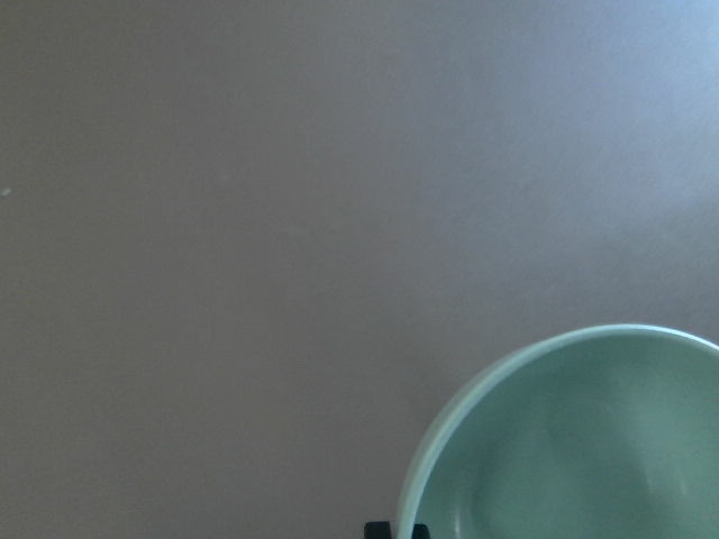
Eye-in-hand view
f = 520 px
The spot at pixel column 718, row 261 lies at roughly 12 in from the camera.
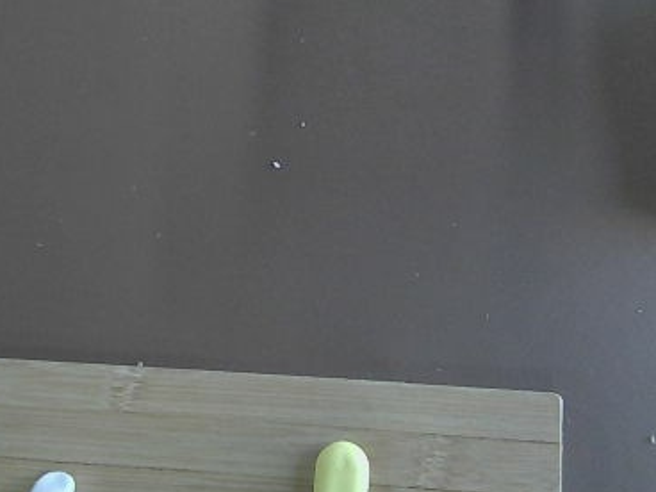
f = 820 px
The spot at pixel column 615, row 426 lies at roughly 14 in from the camera.
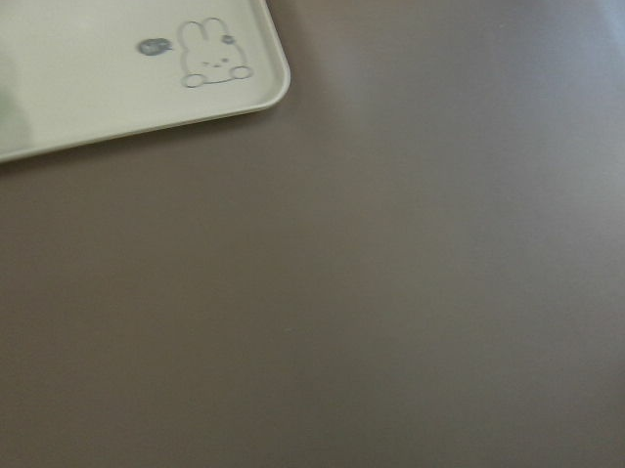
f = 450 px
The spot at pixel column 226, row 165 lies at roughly 15 in from the camera.
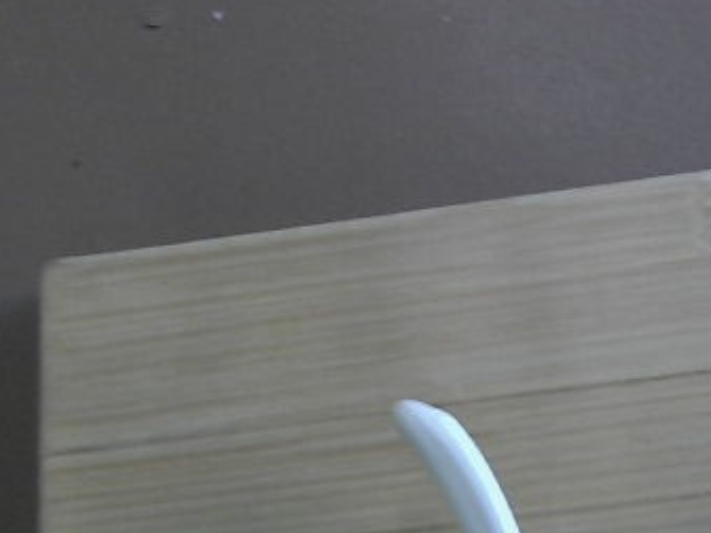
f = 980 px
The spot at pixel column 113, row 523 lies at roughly 8 in from the camera.
